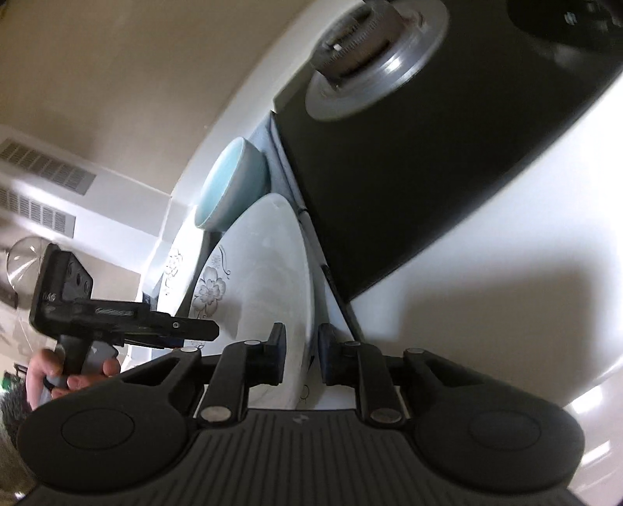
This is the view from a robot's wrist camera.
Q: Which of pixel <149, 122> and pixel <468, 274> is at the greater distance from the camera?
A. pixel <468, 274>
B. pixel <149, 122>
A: B.
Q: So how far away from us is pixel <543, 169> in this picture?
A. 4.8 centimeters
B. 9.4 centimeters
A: B.
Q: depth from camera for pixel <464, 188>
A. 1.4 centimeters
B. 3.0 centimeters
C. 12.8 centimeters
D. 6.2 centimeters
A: C.
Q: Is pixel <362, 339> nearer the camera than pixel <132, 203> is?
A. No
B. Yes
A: B.
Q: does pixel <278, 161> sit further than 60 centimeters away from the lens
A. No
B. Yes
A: A.
